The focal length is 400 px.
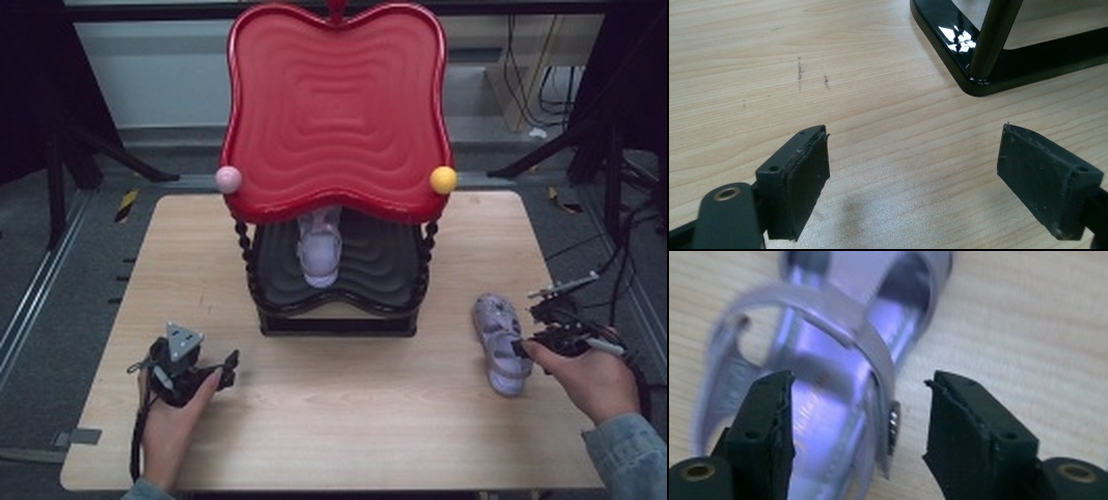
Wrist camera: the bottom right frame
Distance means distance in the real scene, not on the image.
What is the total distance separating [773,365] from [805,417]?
0.028 meters

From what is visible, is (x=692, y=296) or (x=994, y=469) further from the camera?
(x=692, y=296)

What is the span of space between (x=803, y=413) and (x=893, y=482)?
4.9 centimetres

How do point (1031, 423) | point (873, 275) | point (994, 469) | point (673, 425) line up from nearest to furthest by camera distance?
point (994, 469)
point (873, 275)
point (673, 425)
point (1031, 423)

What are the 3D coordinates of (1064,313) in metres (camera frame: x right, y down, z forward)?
(0.078, -0.028, 0.194)

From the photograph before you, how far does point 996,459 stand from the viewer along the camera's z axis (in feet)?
0.250

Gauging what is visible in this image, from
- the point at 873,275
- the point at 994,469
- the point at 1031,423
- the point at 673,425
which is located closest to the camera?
the point at 994,469

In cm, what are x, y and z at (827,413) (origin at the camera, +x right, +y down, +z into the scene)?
(-2.4, 1.5, 15.4)

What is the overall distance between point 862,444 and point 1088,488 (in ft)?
0.301

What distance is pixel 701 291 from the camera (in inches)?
6.77

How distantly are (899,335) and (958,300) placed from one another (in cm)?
4.2

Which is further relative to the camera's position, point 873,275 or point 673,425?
point 673,425

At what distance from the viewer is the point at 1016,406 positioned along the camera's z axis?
18.4cm

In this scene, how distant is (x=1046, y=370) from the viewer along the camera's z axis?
7.42 inches

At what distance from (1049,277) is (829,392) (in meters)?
0.116

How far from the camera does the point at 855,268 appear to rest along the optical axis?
140 mm

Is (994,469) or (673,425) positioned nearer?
(994,469)

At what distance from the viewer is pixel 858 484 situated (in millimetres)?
158

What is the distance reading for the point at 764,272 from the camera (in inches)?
6.98

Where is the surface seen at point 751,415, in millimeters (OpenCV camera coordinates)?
(-28, 8, 80)

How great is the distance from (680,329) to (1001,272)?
147 mm

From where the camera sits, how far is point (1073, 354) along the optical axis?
192mm

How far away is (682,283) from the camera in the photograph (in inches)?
6.74
